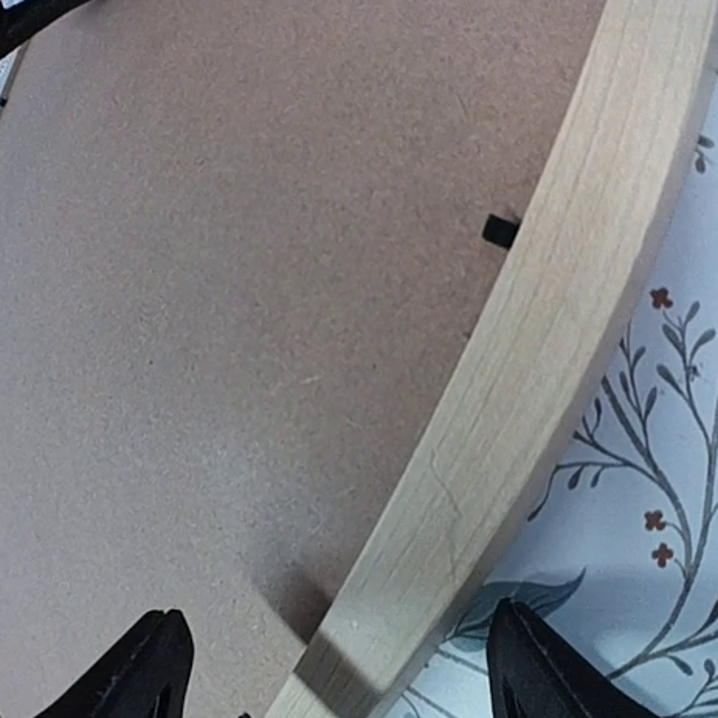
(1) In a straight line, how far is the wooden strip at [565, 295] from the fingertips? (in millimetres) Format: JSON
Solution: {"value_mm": 74}
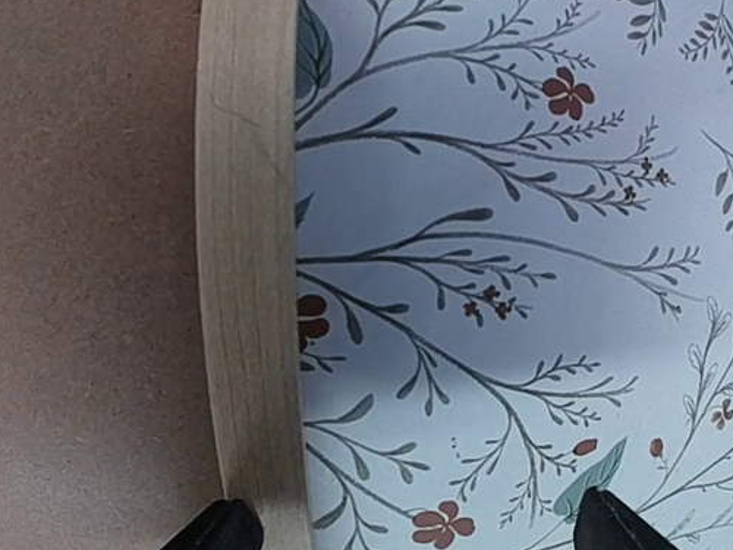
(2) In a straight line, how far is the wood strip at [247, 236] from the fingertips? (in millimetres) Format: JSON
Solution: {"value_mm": 66}
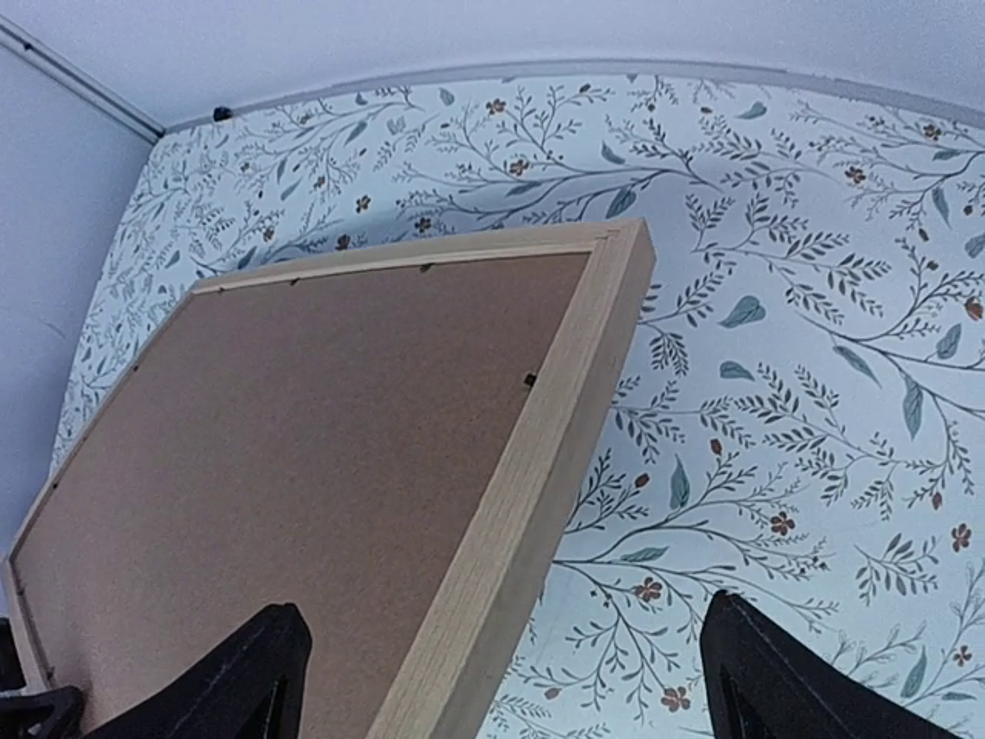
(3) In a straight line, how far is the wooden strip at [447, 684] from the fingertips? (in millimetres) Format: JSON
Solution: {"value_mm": 37}
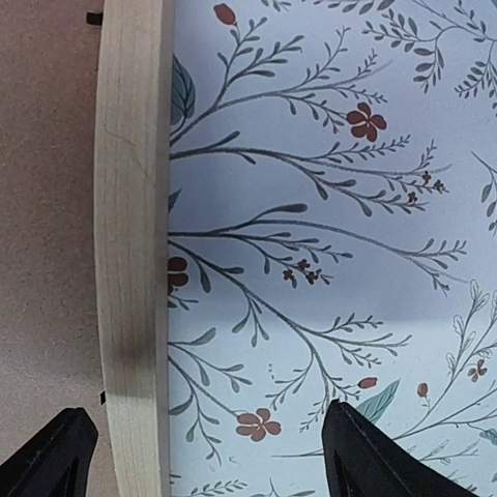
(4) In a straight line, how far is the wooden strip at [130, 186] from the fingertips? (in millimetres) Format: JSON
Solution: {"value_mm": 72}
